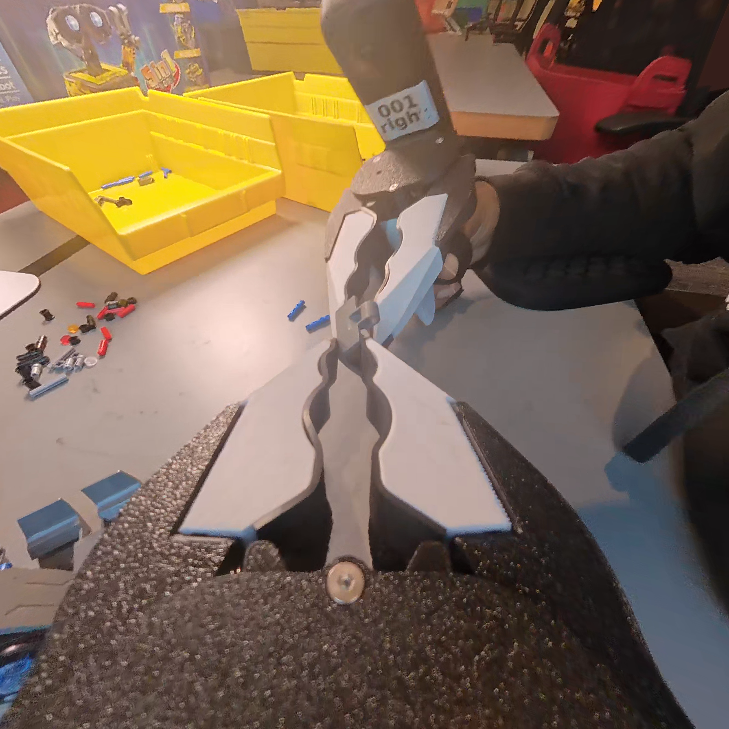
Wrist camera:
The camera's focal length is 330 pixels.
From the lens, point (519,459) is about 7.9cm away.
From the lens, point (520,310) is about 30.5cm away.
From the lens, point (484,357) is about 26.5cm away.
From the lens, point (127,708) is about 3.8cm away.
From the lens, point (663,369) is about 25.8cm away.
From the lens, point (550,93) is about 81.6cm away.
